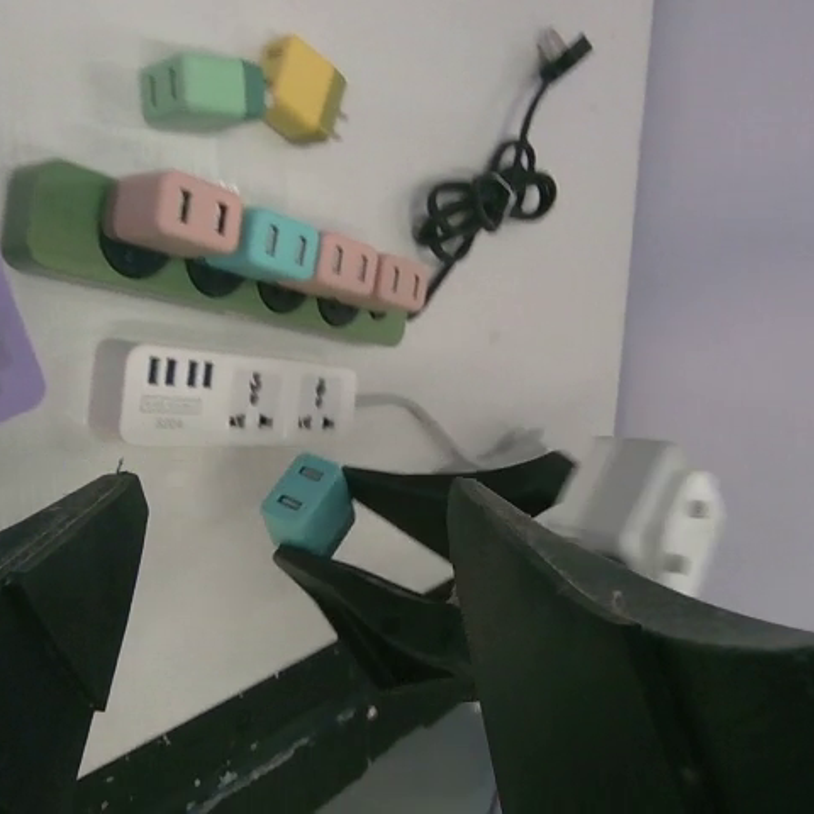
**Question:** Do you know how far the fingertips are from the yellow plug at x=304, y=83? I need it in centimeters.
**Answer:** 28.0

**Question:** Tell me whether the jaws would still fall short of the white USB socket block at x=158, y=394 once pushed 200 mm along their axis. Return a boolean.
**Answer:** False

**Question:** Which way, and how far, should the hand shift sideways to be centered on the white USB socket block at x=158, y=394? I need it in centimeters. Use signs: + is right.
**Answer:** -7.1

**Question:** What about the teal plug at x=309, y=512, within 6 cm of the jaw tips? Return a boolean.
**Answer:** False

